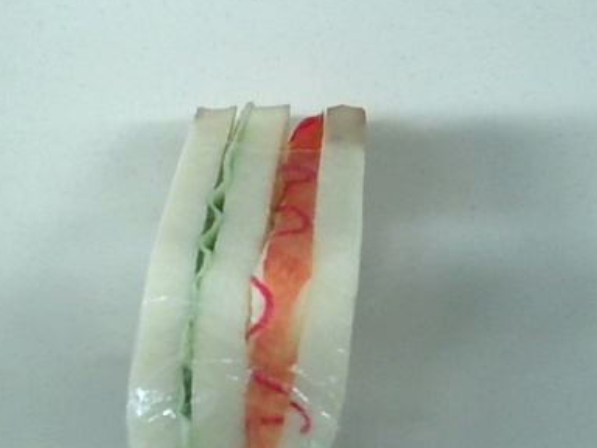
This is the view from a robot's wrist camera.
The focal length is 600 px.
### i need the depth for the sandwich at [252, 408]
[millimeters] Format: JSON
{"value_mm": 117}

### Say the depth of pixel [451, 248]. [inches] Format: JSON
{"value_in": 8.6}

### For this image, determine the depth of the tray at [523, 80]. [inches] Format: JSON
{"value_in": 7.9}

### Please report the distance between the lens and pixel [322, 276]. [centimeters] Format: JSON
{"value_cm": 12.9}

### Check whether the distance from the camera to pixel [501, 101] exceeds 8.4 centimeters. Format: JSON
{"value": true}

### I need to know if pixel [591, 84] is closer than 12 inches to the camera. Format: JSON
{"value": true}

